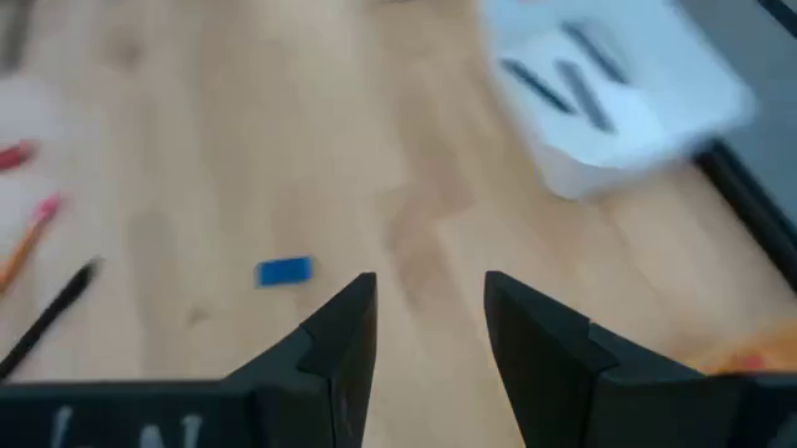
Please estimate the fingertips' distance from the small blue eraser at [287, 271]. I need it in cm. Reply in plain English.
Answer: Right now, the small blue eraser at [287, 271] is 27.6 centimetres from the gripper tips.
